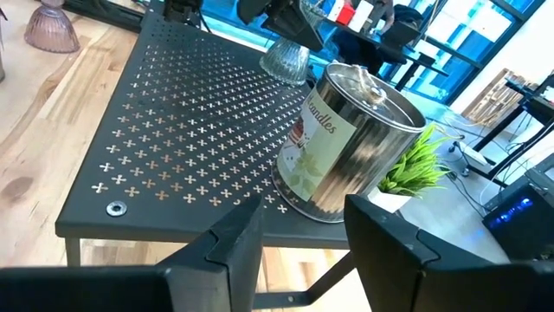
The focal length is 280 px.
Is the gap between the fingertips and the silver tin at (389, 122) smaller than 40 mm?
no
